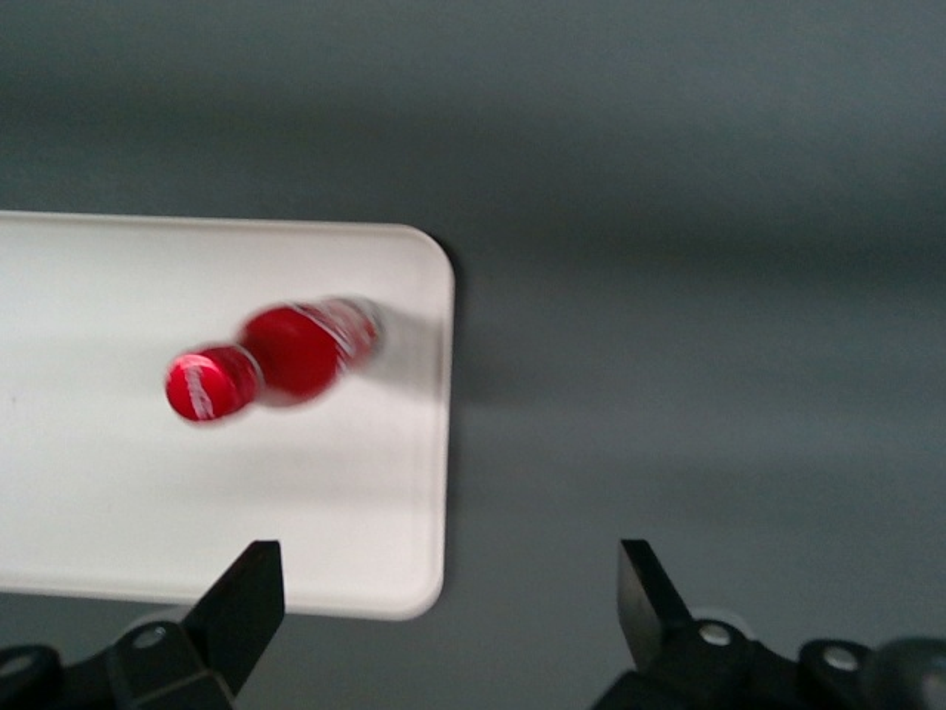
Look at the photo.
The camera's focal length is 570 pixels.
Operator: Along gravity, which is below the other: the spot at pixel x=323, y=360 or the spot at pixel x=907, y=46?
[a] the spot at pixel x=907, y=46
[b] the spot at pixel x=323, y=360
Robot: a
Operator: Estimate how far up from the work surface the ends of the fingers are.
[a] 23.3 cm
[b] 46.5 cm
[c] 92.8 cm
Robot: a
